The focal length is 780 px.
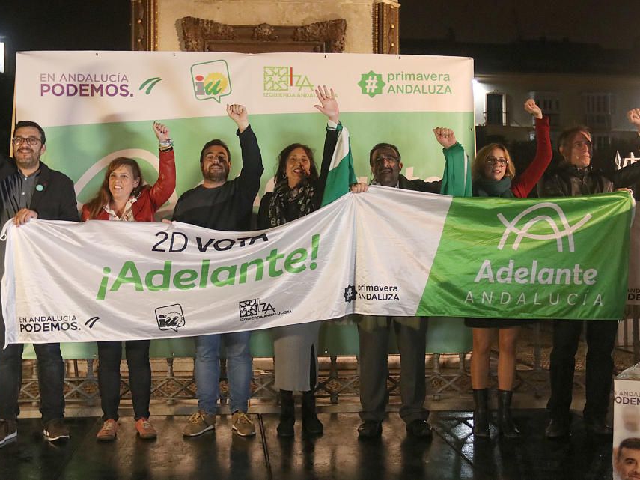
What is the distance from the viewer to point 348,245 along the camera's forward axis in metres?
5.45

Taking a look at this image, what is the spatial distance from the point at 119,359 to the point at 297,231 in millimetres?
1575

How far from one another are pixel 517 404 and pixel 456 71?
9.20ft

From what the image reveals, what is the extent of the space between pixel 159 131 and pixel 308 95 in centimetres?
129

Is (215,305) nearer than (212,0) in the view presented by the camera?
Yes

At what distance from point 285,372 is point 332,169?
152cm

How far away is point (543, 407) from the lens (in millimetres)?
6403

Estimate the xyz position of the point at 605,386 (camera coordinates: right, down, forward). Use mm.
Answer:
(2075, 1068, 5672)

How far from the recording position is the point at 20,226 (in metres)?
5.23

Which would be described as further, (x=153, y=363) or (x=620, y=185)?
(x=153, y=363)

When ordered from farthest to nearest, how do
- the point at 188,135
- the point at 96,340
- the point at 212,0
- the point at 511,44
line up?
1. the point at 511,44
2. the point at 212,0
3. the point at 188,135
4. the point at 96,340

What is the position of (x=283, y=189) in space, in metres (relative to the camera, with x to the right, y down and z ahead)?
(-0.27, -0.38, 5.77)

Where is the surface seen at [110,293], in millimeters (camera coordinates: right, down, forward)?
(-1444, 366, 5319)

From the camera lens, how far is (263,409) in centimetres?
620

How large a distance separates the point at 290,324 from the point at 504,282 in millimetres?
1545

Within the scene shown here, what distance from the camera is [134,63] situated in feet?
20.4

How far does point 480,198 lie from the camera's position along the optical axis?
18.2 feet

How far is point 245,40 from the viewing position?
24.8 ft

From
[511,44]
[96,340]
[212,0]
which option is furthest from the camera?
[511,44]

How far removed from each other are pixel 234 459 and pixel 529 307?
230cm

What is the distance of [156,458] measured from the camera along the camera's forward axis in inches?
200

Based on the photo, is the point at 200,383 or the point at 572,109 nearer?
the point at 200,383

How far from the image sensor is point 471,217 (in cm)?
552
